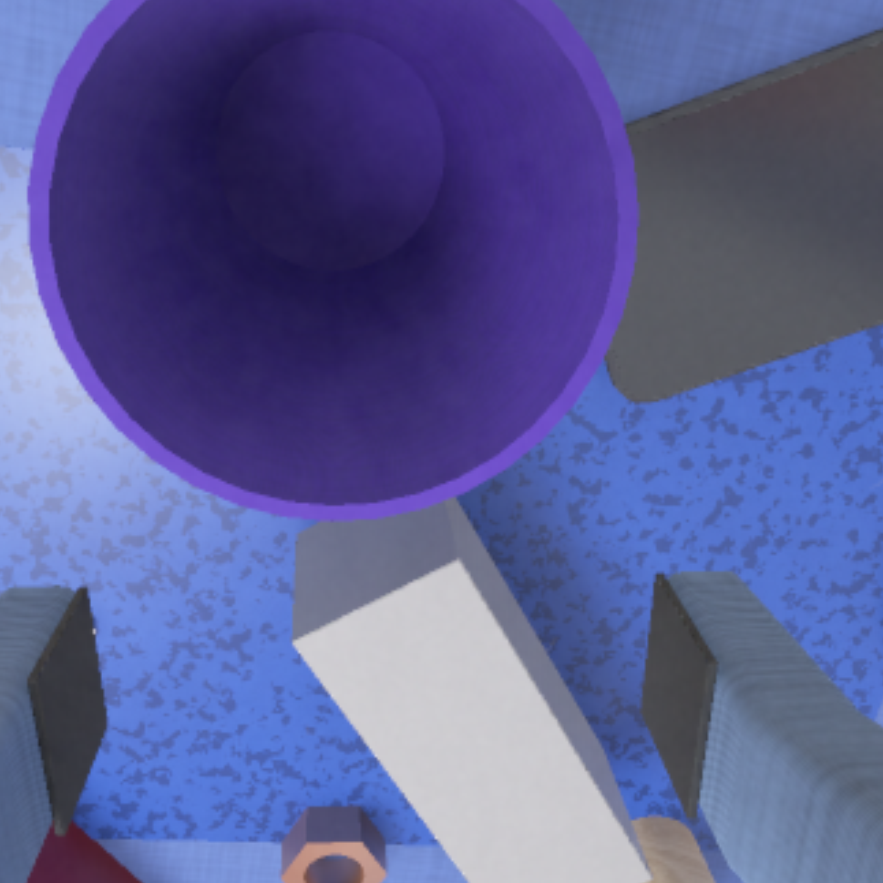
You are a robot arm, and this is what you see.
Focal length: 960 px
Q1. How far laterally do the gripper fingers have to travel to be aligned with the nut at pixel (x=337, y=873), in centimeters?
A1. left: 1.2 cm

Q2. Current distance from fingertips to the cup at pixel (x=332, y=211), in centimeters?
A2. approximately 16.4 cm

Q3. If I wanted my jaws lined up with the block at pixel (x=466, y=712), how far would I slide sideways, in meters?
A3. right: 0.025 m

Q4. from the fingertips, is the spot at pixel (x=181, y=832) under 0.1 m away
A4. nope

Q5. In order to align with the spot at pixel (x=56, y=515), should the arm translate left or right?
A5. left

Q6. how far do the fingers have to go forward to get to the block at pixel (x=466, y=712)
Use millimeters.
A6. approximately 116 mm

